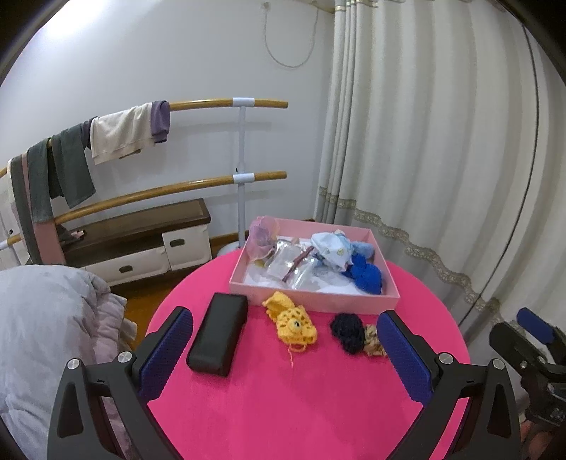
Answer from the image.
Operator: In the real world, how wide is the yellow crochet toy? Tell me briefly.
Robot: The width of the yellow crochet toy is 5.1 cm.
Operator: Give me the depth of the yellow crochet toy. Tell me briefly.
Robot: The yellow crochet toy appears at a camera distance of 29.2 cm.
